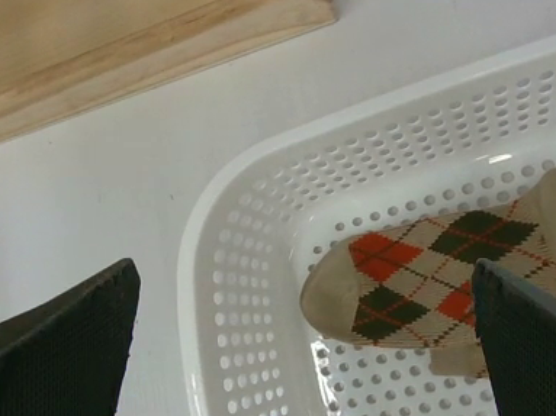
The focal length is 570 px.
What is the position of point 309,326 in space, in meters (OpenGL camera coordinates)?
(0.021, -0.075, -0.361)

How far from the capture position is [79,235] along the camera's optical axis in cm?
44.8

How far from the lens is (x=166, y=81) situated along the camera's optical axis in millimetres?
438

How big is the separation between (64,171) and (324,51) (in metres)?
0.23

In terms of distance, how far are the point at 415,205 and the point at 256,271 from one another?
0.11 meters

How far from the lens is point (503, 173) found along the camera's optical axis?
1.094 feet

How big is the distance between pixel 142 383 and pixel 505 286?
335 mm

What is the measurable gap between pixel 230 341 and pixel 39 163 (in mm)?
257

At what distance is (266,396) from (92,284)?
9.08 inches

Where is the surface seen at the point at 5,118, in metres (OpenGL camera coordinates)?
(-0.215, 0.071, -0.454)

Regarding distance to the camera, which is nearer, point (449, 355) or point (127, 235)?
point (449, 355)

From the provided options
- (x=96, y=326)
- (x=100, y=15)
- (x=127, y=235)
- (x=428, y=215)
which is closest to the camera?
(x=96, y=326)

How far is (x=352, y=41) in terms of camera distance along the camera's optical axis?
391 millimetres

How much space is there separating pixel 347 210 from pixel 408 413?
5.01 inches

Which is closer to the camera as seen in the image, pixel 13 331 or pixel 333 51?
pixel 13 331

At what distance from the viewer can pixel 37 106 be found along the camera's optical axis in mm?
444

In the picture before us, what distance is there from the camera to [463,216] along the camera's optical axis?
31.1 centimetres

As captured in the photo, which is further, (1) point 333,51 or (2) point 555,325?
(1) point 333,51

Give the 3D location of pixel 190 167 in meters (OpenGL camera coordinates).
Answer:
(-0.064, 0.030, -0.421)

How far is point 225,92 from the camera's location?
42.2 centimetres

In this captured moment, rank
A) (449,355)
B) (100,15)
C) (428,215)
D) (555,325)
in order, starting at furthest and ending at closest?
1. (100,15)
2. (428,215)
3. (449,355)
4. (555,325)

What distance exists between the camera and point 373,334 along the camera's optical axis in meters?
0.33

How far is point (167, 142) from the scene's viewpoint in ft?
1.42
